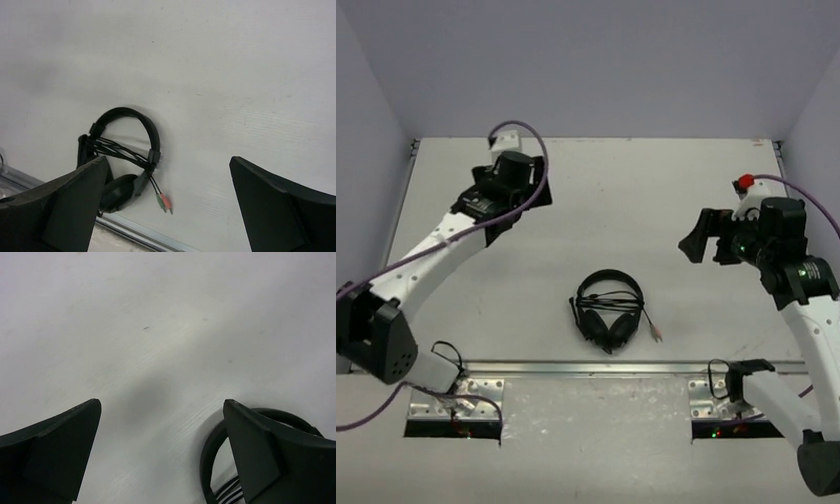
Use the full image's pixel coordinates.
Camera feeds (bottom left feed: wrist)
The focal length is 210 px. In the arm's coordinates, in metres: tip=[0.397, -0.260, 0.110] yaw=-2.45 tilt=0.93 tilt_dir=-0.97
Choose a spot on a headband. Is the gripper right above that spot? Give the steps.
Headband: pixel (208, 456)
Going straight down, the gripper lands at: (154, 397)
Error right in the image: about 0.063 m
Error up in the image: about -0.070 m
Image right, in the arm's axes = (cos(yaw), sin(yaw)) = (cos(-2.45), sin(-2.45)) = (-0.770, -0.638)
Image up, in the arm's axes = (-sin(yaw), cos(yaw)) = (0.638, -0.770)
Move = error right * image right + error up * image up = 0.063 * (-0.770, -0.638) + (-0.070) * (0.638, -0.770) = (-0.093, 0.014) m
New position = tip + move = (0.397, -0.260) + (-0.093, 0.014) = (0.304, -0.246) m
Distance to move = sqrt((-0.093)^2 + 0.014^2) = 0.094 m
Lined up (within 0.02 m)? 0.094 >= 0.02, so no
